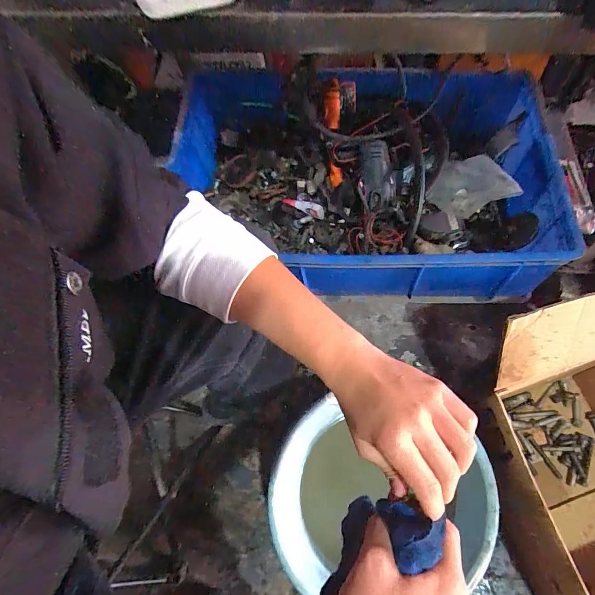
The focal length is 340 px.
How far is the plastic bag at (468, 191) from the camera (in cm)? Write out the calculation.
Edge pixels: (428, 204), (504, 170)
True span ≈ 15.3 cm
Apparent span = √((504 - 428)² + (204 - 170)²) = 83 px
Depth = focal length × true span / apparent span = 340 × 15.3 / 83 = 62.7 cm
